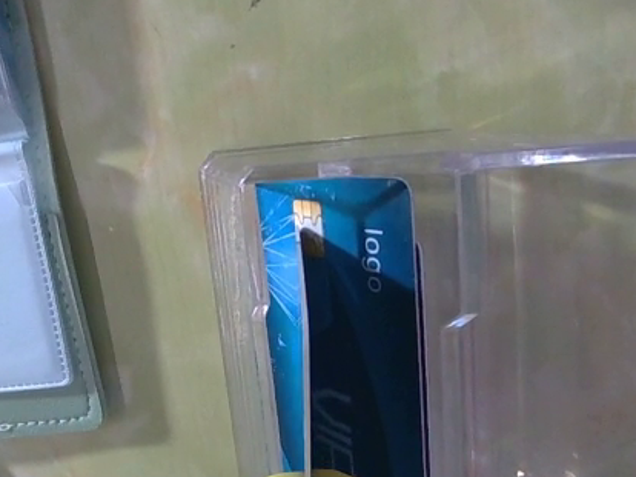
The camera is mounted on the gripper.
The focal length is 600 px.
By my estimate, point <51, 190> is 14.1 cm from the camera.
Point <226, 471> has a depth from the camera of 15.9 cm.
Checking point <294, 266> against point <457, 133>, the farther from the camera turns out to be point <457, 133>.
Relative to the camera, point <68, 43> sits at a depth of 13.9 cm.
The depth of point <395, 105> is 13.9 cm.
